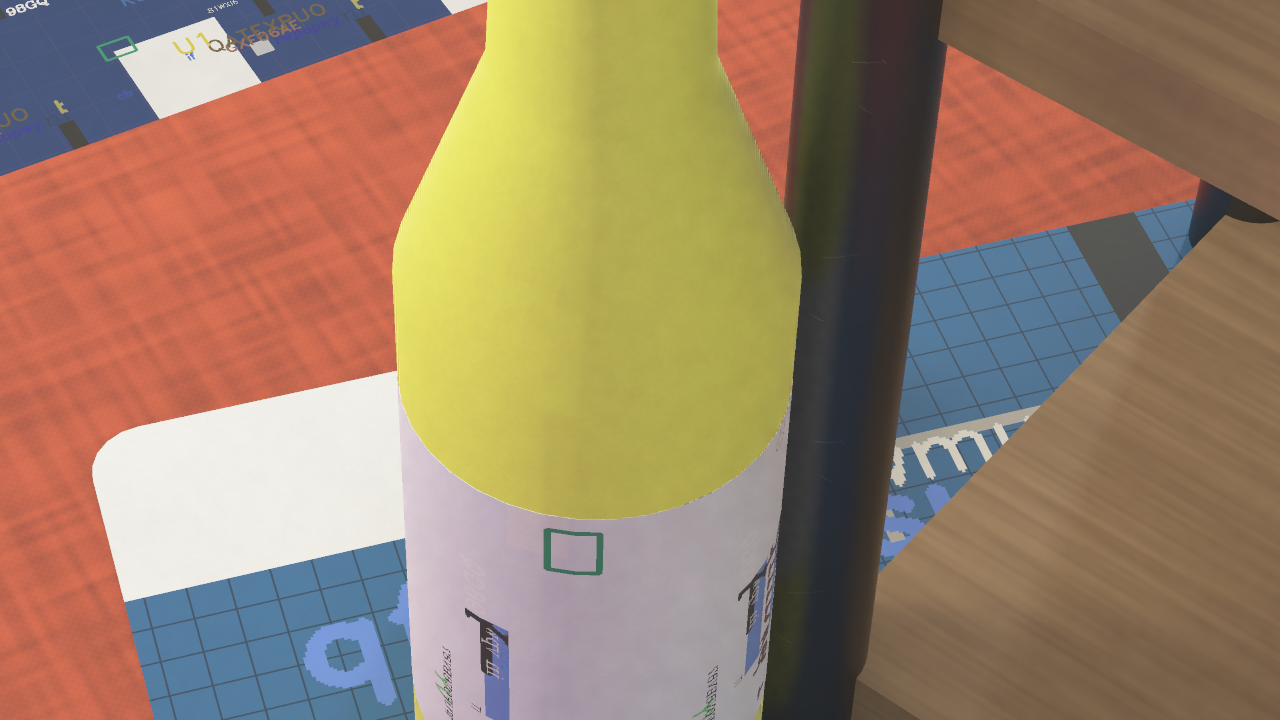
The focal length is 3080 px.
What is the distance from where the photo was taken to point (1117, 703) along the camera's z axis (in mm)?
550

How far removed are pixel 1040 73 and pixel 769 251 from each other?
0.045 meters

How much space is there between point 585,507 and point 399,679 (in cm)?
13.4

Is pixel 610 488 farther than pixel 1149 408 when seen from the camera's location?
No

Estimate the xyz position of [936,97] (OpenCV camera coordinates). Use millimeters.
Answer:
(43, -38, 450)

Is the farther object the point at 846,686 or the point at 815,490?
the point at 846,686

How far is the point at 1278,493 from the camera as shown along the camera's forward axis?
0.584 metres

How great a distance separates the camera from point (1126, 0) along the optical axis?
42.2 cm

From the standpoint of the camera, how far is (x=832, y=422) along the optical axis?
494 mm

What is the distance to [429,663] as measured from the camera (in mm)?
498

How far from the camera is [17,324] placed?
627 millimetres

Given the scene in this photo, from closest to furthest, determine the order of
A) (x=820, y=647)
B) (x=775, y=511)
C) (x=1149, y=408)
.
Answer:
(x=775, y=511) → (x=820, y=647) → (x=1149, y=408)

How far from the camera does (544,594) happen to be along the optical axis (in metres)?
0.462

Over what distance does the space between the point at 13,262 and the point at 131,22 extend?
1212mm

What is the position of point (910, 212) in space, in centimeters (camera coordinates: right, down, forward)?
(4.1, -2.2, 46.3)

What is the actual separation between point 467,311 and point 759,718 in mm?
123

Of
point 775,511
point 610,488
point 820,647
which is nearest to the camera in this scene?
point 610,488

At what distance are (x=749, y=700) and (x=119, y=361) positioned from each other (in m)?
0.176

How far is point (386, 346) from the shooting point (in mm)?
625

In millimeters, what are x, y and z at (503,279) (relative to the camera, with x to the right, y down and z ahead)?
(-19, -11, 424)

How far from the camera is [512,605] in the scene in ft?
1.531

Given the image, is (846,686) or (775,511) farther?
(846,686)

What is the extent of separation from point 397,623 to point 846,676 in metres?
0.088
